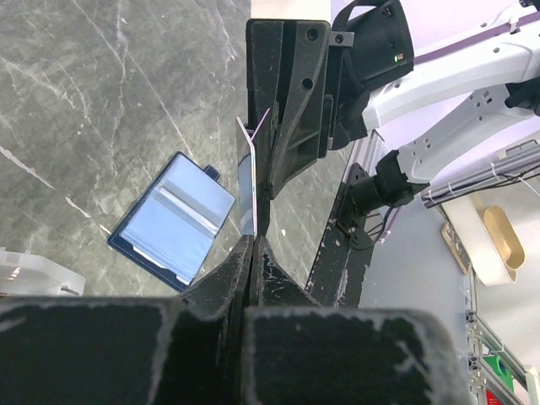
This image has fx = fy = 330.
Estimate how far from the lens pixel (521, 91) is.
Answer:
37.2 cm
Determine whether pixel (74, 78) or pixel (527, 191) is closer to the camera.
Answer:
pixel (74, 78)
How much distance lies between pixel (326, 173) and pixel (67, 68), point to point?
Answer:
45.3 cm
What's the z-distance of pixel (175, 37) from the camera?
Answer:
52.4 cm
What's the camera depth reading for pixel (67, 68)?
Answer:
38.6 cm
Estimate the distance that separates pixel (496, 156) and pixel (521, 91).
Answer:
49.3 cm
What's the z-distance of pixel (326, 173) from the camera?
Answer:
65.6 cm
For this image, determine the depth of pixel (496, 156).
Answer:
79.0 cm
